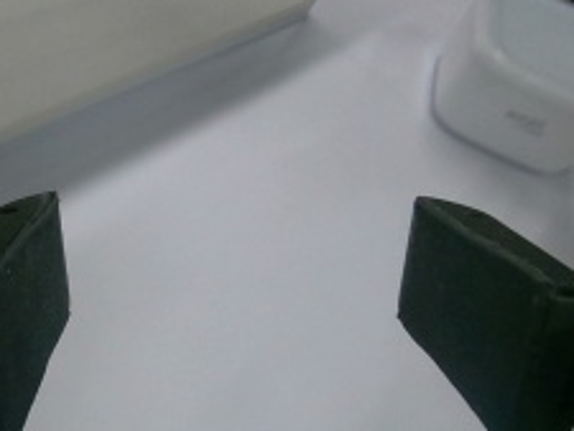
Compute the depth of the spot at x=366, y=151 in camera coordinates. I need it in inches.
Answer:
14.8 in.
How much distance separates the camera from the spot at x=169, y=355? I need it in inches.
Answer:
Roughly 9.5 in.
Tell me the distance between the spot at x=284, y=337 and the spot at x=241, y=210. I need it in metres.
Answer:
They're about 0.076 m apart.
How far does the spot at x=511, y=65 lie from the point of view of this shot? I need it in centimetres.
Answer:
The camera is 37.1 cm from the spot at x=511, y=65.
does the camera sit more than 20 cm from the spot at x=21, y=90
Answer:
Yes
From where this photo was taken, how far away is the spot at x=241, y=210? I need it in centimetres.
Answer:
Looks like 30.6 cm.
